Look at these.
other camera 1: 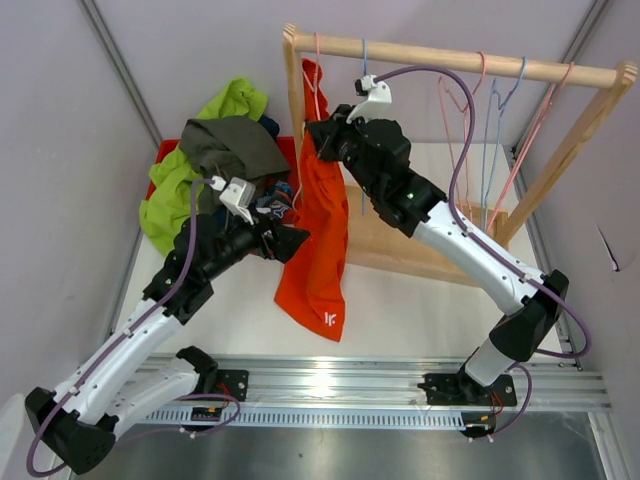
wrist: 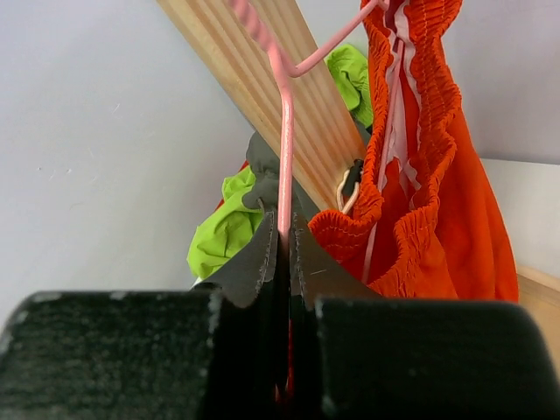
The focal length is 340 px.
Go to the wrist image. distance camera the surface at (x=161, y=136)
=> Somewhere near 700mm.
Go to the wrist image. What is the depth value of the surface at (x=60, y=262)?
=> That's 577mm.
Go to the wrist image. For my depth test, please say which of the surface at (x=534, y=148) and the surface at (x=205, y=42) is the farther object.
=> The surface at (x=534, y=148) lies farther out.
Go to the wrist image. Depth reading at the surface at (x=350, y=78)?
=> About 577mm from the camera.
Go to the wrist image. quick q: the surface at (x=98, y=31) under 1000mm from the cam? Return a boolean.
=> True
